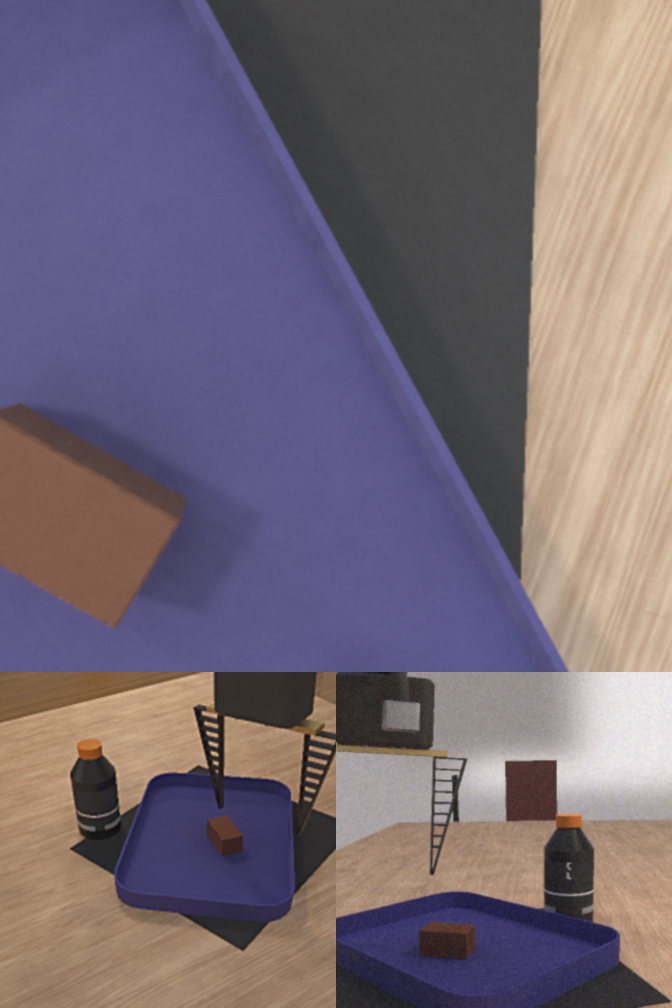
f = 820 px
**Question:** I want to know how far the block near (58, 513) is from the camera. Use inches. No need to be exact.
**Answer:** 7

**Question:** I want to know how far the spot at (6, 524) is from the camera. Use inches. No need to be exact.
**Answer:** 7

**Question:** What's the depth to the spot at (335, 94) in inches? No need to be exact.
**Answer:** 8

